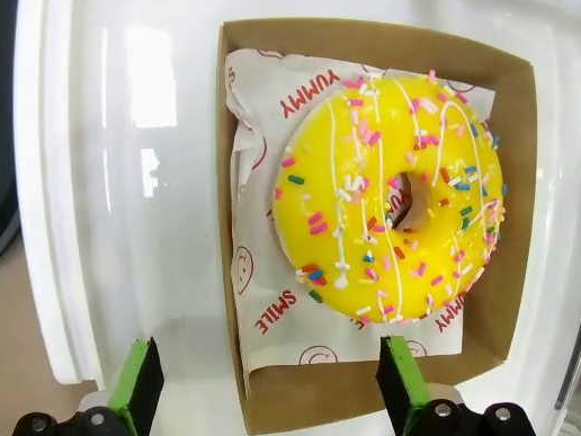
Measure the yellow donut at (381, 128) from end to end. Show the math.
Real size: about 8.4 cm
Opposite edges: (383, 79), (396, 320)
Apparent size = sqrt((396 - 383)^2 + (320 - 79)^2) = 241 px
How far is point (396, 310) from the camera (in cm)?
13.8
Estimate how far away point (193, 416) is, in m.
0.17
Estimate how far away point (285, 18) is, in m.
0.12
